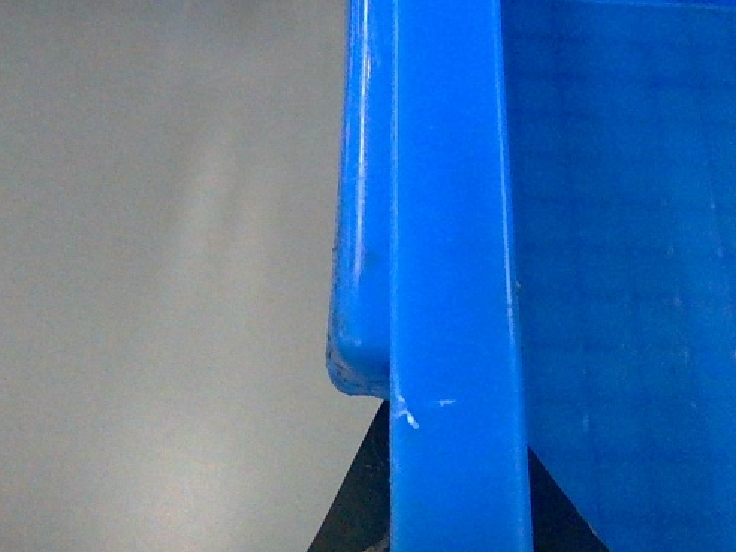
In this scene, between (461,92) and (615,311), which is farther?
(615,311)

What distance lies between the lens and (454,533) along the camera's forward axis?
61mm

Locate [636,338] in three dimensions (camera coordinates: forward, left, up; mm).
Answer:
(234, -106, -25)

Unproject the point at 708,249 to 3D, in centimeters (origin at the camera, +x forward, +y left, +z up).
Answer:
(24.2, -14.0, 1.1)

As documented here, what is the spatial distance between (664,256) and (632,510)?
100 millimetres

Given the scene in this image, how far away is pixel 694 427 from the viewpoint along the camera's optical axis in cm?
22.3

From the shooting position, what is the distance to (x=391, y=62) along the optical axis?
0.262 feet

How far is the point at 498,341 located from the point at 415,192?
0.021 m

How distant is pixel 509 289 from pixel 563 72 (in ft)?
0.763

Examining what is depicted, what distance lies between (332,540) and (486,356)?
0.028 metres

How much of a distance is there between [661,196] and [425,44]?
203mm

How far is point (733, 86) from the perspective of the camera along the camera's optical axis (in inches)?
10.54

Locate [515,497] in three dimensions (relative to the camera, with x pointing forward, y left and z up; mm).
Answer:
(68, -17, -25)

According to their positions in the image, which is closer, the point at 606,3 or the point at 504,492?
the point at 504,492

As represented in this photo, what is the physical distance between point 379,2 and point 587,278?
0.616ft

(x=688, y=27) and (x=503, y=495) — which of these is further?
(x=688, y=27)

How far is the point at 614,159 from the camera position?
254mm

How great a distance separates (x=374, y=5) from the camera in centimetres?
8.4

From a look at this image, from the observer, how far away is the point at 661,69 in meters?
0.268

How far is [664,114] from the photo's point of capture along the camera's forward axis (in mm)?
259

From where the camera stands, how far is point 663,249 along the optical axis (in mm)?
240
